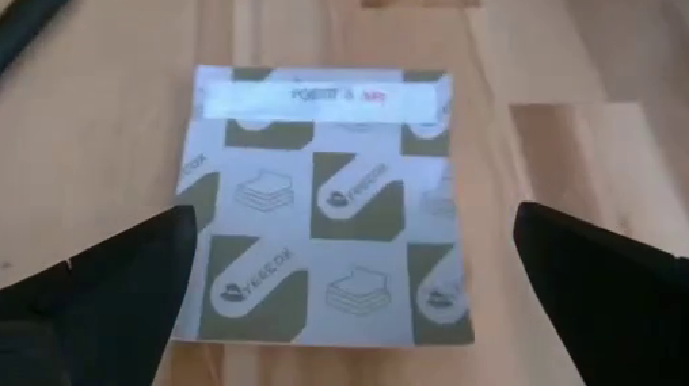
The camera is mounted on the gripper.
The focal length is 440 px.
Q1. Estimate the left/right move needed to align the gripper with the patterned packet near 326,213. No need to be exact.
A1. 0.01 metres left.

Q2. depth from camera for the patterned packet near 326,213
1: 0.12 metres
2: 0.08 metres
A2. 1

